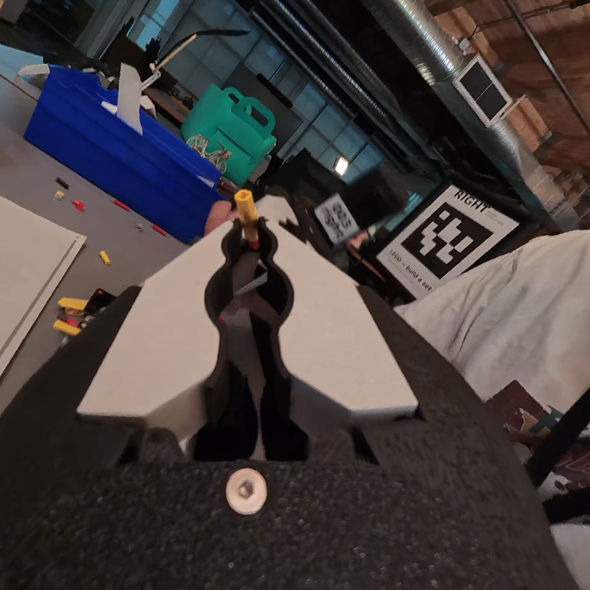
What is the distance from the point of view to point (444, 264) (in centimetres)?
85.1

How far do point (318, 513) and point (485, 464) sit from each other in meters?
0.031

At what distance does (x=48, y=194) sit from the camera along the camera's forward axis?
1.137ft

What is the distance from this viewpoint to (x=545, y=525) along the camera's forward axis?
6.1cm

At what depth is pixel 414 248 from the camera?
0.913 m

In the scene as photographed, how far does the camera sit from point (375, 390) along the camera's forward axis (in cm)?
7.4

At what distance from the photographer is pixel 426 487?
5.7 cm

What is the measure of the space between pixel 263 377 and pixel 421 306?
27.1cm

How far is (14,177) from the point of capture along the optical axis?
1.055ft

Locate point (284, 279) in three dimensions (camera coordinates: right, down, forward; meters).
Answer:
(-0.004, -0.005, 0.100)

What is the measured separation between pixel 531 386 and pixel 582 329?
0.075 metres

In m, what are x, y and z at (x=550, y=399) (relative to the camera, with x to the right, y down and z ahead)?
(0.243, 0.096, 0.384)

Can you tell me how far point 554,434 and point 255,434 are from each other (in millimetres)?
270

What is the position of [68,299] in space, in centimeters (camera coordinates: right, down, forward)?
(-18.0, 0.2, 25.3)

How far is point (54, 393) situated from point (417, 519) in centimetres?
6.5

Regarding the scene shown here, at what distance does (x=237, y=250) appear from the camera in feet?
0.410

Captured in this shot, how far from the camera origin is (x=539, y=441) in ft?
1.225
